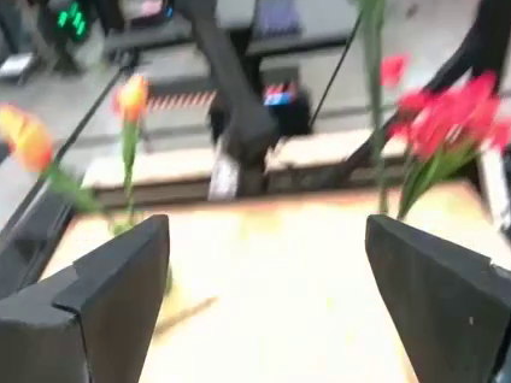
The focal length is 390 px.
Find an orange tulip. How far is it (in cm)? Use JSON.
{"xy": [22, 129], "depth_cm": 35.4}
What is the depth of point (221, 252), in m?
0.63
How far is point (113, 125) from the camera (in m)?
3.01
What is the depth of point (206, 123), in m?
2.79
